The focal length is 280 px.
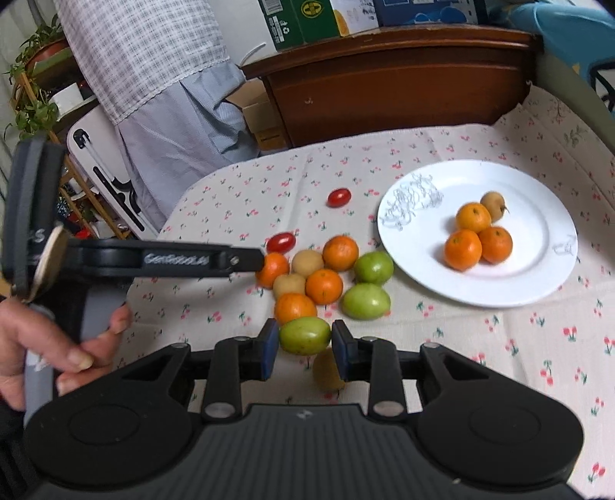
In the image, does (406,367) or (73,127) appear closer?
(406,367)

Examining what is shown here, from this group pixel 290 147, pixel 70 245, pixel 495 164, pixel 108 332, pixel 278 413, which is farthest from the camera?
pixel 290 147

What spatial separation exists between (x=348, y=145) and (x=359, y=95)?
0.10 metres

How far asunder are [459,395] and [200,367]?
79 millimetres

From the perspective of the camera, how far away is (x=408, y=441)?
0.04 meters

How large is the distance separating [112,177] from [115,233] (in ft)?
0.67

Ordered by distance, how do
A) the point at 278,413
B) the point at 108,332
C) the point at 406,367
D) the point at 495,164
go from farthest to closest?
the point at 495,164 > the point at 108,332 > the point at 406,367 > the point at 278,413

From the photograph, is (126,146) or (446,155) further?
(126,146)

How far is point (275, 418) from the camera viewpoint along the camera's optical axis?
5.4 cm

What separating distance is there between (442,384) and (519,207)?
26.8cm

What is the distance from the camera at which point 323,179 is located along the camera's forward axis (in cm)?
37.1

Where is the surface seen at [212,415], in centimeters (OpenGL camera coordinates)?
(-2.0, -3.5, -5.4)

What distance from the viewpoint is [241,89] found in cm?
67.9

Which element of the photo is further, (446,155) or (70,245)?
(446,155)

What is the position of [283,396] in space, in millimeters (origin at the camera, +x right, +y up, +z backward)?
(-15, -100, -189)

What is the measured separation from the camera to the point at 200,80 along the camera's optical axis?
55.9cm

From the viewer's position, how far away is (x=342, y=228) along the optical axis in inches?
11.69

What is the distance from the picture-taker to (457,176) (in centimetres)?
28.7

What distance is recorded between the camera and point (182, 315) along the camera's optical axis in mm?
277

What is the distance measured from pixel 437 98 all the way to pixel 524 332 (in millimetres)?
373

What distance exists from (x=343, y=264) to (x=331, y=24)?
1.166 ft

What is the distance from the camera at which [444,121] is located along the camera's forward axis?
1.281ft

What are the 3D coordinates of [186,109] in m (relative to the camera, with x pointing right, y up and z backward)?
(-0.276, 0.350, -0.567)
